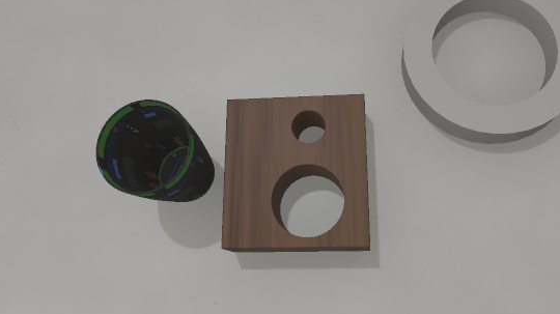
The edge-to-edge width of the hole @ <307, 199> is 0.04 m.
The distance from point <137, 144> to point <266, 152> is 0.08 m.
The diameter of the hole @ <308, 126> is 0.02 m.
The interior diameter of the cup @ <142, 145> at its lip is 0.05 m.
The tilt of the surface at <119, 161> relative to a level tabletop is 85 degrees.
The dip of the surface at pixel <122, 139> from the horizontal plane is 86 degrees.
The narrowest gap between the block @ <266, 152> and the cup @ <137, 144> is 0.01 m.
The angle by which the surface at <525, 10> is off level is 90 degrees.
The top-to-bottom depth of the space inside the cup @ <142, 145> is 0.07 m.
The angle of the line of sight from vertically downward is 16 degrees.
